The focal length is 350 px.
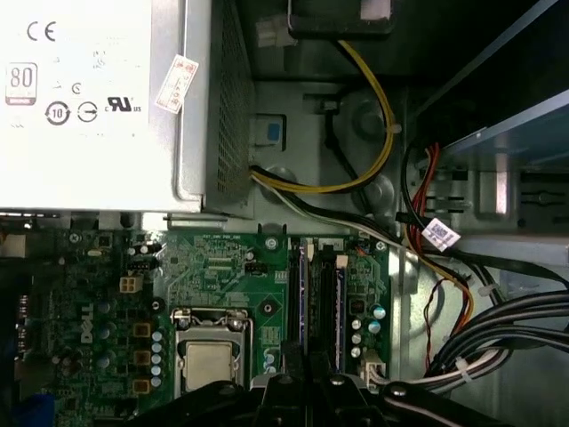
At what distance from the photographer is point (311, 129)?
0.808ft

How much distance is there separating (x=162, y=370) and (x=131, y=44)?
0.202 m

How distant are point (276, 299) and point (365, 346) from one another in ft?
0.211

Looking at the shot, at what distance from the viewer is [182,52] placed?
95 mm

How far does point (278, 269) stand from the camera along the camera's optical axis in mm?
234

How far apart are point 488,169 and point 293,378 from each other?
19.9 centimetres

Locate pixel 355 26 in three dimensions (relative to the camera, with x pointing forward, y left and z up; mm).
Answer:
(101, -21, 55)

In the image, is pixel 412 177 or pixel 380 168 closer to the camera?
pixel 380 168

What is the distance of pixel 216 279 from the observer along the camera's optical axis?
0.769 ft

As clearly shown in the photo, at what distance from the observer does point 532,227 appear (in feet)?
0.789

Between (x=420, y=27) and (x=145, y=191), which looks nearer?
(x=145, y=191)

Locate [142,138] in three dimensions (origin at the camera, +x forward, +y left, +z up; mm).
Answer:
(95, 38, 21)

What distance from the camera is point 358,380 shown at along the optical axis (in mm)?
112

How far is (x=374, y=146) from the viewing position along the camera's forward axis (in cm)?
24.6

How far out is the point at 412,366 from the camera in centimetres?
24.3

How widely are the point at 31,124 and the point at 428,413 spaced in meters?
0.130

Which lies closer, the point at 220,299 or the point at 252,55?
the point at 252,55

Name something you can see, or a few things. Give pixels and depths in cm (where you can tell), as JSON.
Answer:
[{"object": "ram stick", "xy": [303, 294]}, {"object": "power supply", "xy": [99, 107], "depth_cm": 9.5}, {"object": "motherboard", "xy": [213, 266], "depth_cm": 23.5}]
